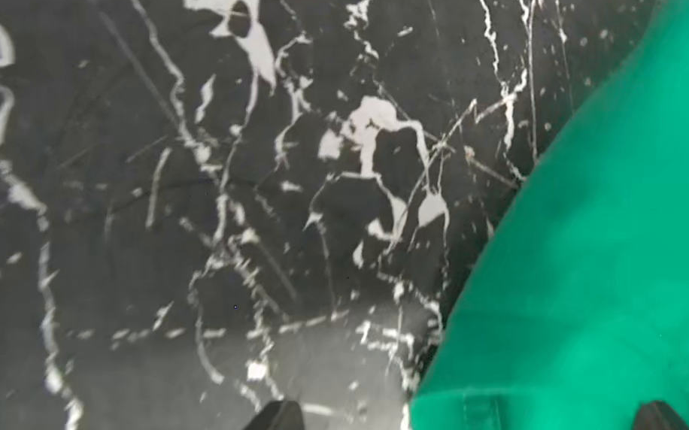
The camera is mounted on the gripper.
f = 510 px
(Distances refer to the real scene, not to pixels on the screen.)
How far from the spot at (235, 223) is the spot at (335, 387)? Answer in a sentence.
The spot at (335, 387) and the spot at (235, 223) sit about 2.0 inches from each other.
What's the spatial distance between the spot at (320, 231) and the spot at (42, 286)? Answer in a sentence.
The distance from the spot at (320, 231) to the spot at (42, 286) is 2.7 inches.
If I'm looking through this camera, how far away is the spot at (235, 223)? Answer in a sentence.
From where the picture was taken, the spot at (235, 223) is about 6.0 inches away.
At what distance from the camera does the spot at (27, 60) appear? Answer in a sentence.
The estimated depth of the spot at (27, 60) from the camera is 6.0 inches.
Tell me how far into the scene the spot at (320, 231) sits, measured from the camera. Answer in a sentence.
The estimated depth of the spot at (320, 231) from the camera is 5.9 inches.
Find the distance between the spot at (114, 149) and the spot at (27, 60). Answer in a sentence.
The distance separating the spot at (114, 149) and the spot at (27, 60) is roughly 1.2 inches.
